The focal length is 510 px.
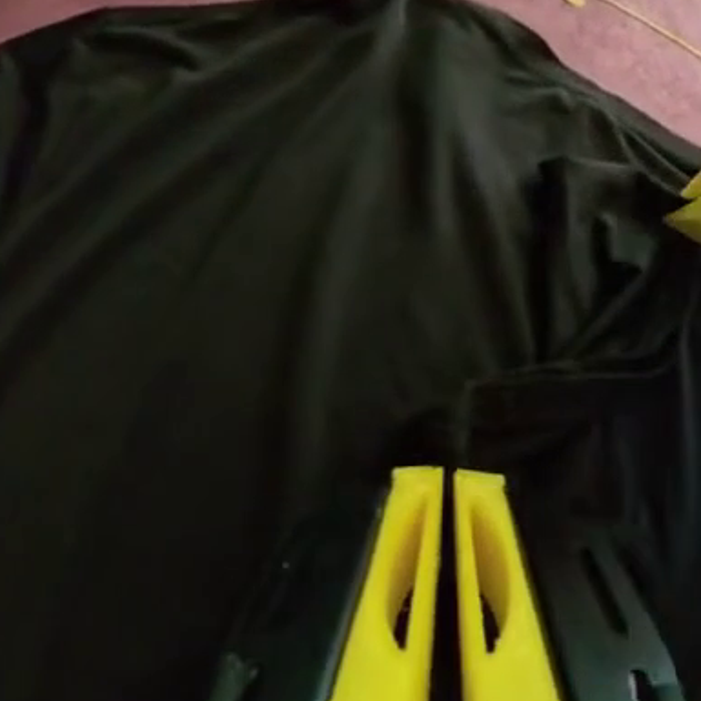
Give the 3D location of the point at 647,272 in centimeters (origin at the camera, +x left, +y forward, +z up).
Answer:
(-12.1, 19.4, 3.9)

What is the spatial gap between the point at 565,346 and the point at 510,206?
0.198 feet

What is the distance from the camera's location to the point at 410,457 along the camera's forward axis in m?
0.168

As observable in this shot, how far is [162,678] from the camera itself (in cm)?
14.1

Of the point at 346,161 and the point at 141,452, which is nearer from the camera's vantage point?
the point at 141,452

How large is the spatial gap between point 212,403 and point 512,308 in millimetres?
111

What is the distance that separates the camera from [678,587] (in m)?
0.156

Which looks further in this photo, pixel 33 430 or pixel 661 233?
pixel 661 233

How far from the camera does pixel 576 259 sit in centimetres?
19.4

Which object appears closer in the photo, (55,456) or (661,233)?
(55,456)

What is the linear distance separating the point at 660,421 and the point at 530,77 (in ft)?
0.555

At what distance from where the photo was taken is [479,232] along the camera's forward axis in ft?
0.632

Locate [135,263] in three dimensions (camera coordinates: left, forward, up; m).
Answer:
(0.078, 0.183, 0.034)

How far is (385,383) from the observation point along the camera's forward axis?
0.174m

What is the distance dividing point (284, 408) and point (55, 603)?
0.104m

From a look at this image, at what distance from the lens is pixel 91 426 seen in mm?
165

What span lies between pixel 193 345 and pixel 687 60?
12.50 inches

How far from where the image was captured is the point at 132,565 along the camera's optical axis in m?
0.152

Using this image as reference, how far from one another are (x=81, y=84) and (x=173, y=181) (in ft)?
0.267

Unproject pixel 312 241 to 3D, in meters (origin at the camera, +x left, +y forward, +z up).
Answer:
(0.014, 0.188, 0.039)

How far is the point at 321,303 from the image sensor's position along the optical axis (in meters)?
0.181
